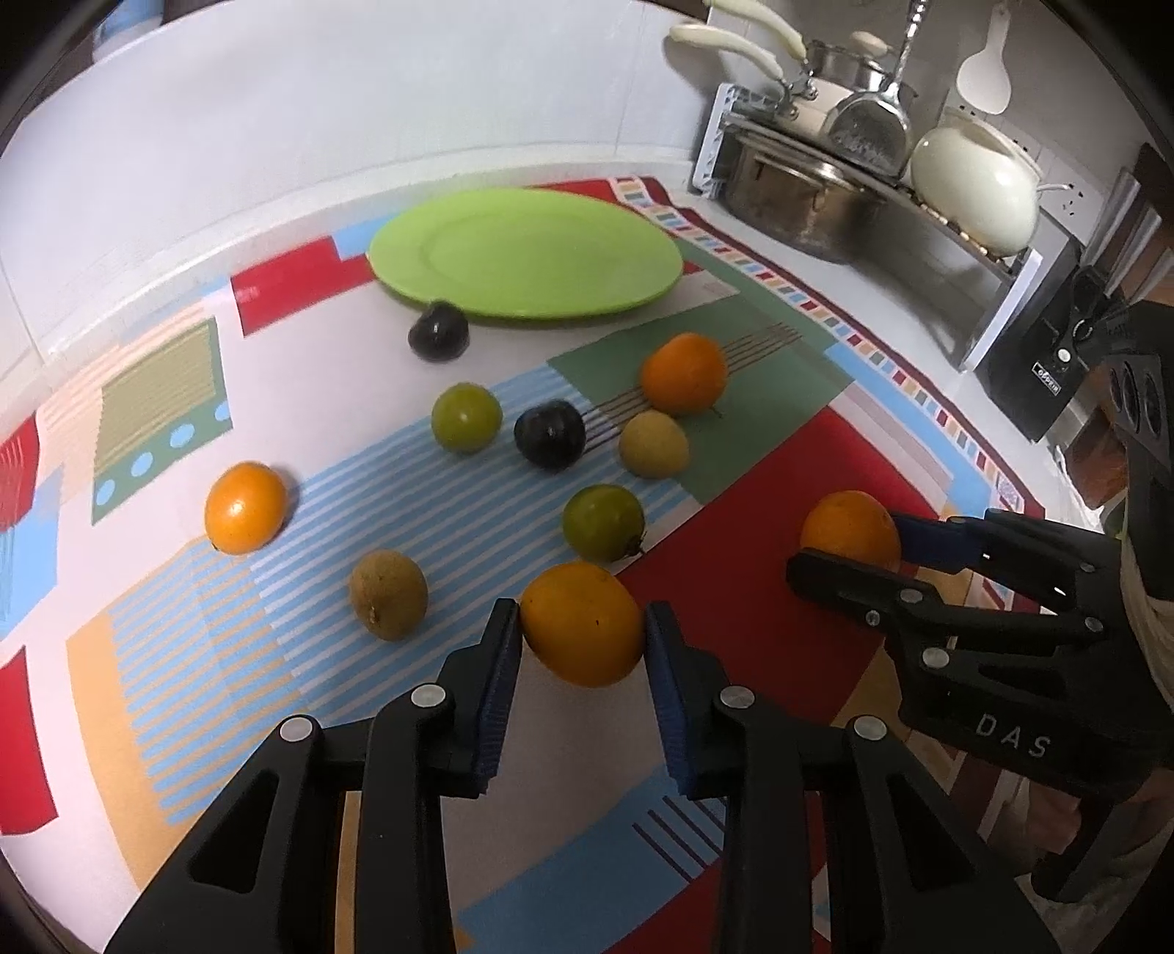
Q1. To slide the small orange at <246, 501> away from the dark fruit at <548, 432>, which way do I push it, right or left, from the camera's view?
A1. Left

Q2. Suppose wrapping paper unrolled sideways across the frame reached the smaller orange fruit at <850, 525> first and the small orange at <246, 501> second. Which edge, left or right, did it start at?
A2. Right

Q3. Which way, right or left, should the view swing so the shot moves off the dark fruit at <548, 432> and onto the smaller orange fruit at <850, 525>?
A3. Right

